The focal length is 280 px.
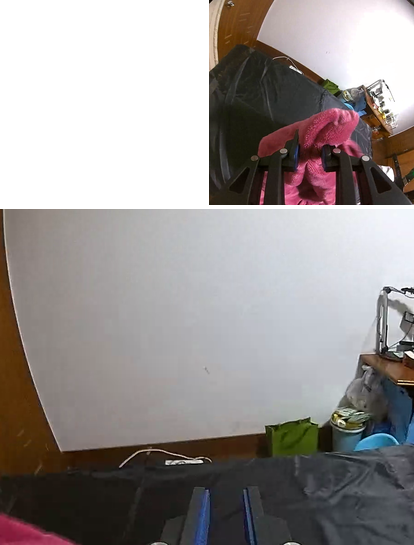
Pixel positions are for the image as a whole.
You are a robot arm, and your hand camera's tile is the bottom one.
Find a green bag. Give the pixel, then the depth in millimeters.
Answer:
(290, 437), 1608 millimeters

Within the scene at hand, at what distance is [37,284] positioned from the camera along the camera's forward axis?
154.1cm

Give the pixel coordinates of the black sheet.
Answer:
[358, 511]

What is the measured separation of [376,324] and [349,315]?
190mm

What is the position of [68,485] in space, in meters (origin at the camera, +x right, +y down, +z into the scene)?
(-0.339, 0.248, 0.589)

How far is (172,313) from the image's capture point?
5.106 ft

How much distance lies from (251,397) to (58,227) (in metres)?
1.64

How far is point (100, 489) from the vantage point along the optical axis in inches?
22.30

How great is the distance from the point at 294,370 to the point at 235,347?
376mm

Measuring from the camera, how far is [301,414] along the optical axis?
1.70 metres

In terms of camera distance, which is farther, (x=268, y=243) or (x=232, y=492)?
(x=268, y=243)

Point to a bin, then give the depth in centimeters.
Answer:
(347, 435), 148.6 centimeters

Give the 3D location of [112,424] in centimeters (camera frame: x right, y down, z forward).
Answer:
(-63.0, 29.9, 178.3)

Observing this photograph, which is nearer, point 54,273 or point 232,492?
point 232,492

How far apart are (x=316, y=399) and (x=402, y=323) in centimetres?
76.9

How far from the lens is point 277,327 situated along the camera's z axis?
1.55 meters

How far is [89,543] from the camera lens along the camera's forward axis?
42.9 centimetres

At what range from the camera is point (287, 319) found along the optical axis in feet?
5.02

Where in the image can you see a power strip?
(185,462)

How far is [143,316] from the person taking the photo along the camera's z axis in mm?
1570
